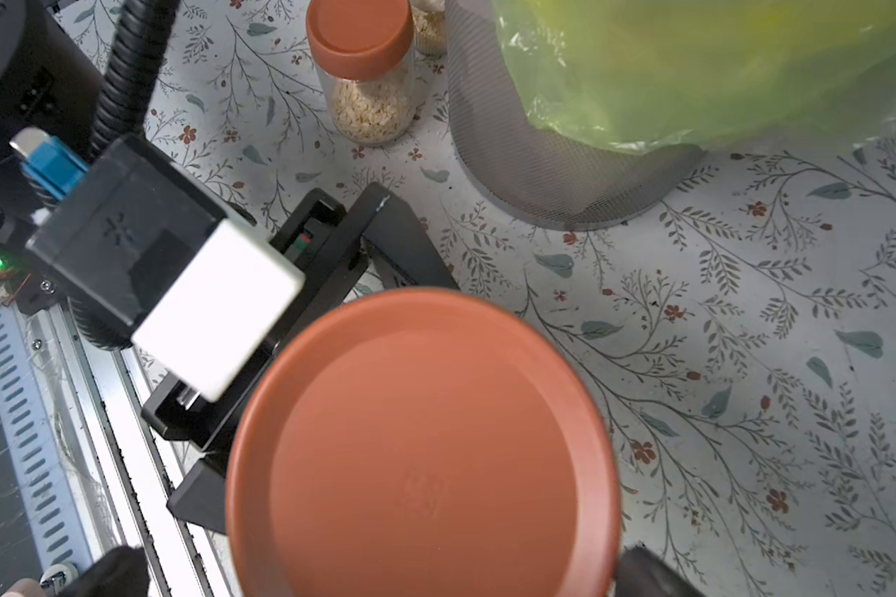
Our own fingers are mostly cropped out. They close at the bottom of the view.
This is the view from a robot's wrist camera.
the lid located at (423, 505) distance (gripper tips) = 1.4 cm
